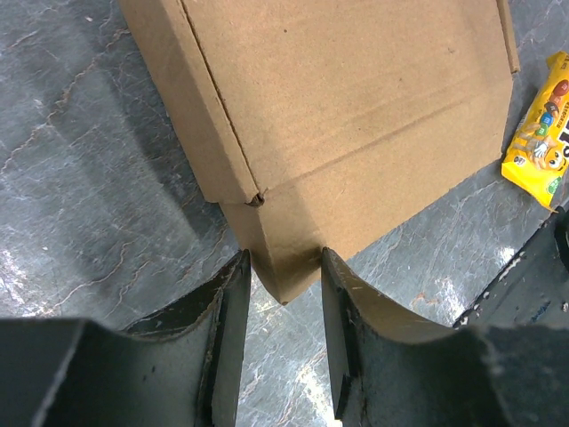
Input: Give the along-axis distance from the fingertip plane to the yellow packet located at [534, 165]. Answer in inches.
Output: 4.9 inches.
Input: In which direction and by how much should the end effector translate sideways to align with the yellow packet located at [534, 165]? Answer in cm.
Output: 19.8 centimeters right.
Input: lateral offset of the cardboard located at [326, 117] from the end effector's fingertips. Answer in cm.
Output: 1.6 centimeters right.
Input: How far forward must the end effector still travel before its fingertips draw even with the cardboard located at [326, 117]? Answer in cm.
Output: 3.2 centimeters.
